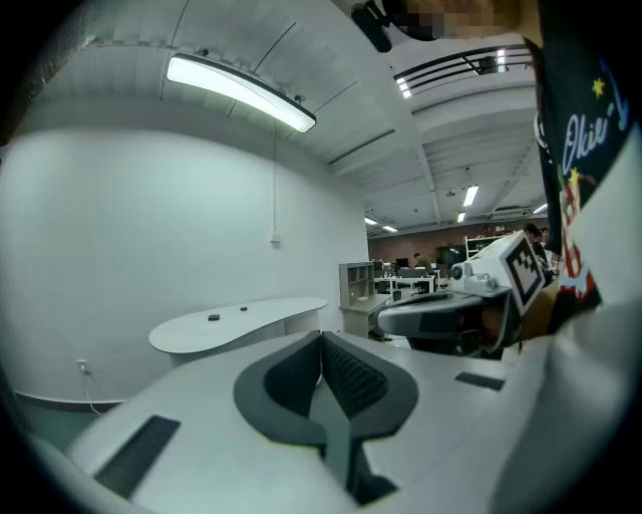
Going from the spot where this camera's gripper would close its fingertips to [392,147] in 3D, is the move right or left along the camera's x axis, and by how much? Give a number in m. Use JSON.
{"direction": "right", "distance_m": 0.915}

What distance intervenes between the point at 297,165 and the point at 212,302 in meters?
1.88

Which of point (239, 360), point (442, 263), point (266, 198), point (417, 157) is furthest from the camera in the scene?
point (442, 263)

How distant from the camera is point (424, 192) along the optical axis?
3.33 meters

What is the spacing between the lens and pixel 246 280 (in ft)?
4.18

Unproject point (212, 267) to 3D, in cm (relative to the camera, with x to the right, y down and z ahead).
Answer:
(-89.0, 9.1, 107.4)

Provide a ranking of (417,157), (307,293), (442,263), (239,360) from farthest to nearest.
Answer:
(442,263), (417,157), (307,293), (239,360)

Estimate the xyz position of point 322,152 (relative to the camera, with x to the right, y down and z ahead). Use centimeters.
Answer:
(1.6, -161.9, 207.1)

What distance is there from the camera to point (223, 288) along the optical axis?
1119 millimetres

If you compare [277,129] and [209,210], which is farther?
[277,129]

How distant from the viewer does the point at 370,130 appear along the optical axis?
5.165ft

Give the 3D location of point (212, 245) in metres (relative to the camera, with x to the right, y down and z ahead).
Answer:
(-0.901, -0.090, 1.087)

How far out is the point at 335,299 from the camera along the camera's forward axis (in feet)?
7.05

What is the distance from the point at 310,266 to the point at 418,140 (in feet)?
6.95

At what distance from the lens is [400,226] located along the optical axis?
18.722 ft

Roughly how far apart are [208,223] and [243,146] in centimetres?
94.4

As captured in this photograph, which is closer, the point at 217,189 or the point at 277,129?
the point at 217,189

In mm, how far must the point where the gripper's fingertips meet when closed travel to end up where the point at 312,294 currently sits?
1779

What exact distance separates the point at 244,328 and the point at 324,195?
2035 mm

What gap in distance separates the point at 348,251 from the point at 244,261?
1.70 meters

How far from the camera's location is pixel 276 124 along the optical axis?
4.768 ft

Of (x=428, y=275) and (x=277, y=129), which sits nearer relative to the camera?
(x=277, y=129)

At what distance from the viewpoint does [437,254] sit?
17.913ft

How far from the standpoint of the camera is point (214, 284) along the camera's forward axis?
107.1 cm

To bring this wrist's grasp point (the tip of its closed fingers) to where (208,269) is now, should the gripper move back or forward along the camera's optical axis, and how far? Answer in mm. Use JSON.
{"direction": "forward", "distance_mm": 937}

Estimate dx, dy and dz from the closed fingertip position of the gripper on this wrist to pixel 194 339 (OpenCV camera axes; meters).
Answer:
(-0.595, 0.332, 0.411)

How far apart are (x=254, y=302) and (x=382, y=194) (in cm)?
385.9
